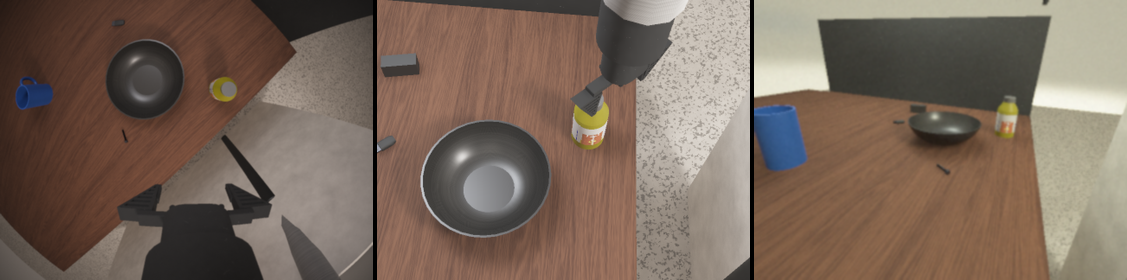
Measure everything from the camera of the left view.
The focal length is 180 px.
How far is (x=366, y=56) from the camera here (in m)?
1.035

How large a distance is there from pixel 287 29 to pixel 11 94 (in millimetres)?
1073

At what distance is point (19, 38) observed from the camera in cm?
36.3

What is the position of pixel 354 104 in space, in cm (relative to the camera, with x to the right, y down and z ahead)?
(165.8, -34.8, 118.3)

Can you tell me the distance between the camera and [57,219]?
1.850ft

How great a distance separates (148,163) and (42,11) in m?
0.637

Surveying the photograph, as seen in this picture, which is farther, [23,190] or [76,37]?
[23,190]

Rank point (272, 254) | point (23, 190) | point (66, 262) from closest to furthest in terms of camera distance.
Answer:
point (272, 254), point (23, 190), point (66, 262)

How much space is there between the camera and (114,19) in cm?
37.7

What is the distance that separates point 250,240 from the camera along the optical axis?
44.8 cm

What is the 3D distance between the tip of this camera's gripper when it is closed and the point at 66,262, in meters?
1.035

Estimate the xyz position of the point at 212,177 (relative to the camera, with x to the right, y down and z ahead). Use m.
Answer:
(0.141, 0.201, 0.952)

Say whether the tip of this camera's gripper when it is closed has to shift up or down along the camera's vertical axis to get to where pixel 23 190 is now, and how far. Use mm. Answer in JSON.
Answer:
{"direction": "down", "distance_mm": 176}

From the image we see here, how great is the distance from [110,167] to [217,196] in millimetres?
491

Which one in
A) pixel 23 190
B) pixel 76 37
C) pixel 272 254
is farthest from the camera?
pixel 23 190

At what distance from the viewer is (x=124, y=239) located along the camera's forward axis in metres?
1.235

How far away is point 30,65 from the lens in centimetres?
39.8

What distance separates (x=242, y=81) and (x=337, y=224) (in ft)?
1.393

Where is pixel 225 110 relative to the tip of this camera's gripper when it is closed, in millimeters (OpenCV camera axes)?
(93, -123, 279)

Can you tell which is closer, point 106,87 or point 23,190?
point 106,87

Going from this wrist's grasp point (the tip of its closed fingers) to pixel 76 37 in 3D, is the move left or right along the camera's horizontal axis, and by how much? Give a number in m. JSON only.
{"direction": "left", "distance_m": 0.322}

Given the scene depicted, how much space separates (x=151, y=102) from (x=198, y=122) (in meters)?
0.130

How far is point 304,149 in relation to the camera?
53.0cm

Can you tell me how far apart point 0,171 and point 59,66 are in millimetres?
638

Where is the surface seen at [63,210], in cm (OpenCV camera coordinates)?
(-48.3, 27.5, 54.7)

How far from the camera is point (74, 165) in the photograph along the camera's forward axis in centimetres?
49.3

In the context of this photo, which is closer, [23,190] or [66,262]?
[23,190]
